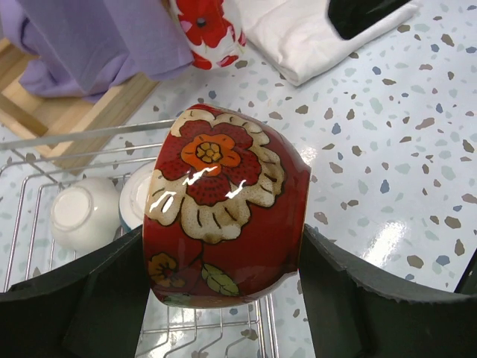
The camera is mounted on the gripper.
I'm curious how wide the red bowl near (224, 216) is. around 66 millimeters
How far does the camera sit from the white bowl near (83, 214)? around 329 millimeters
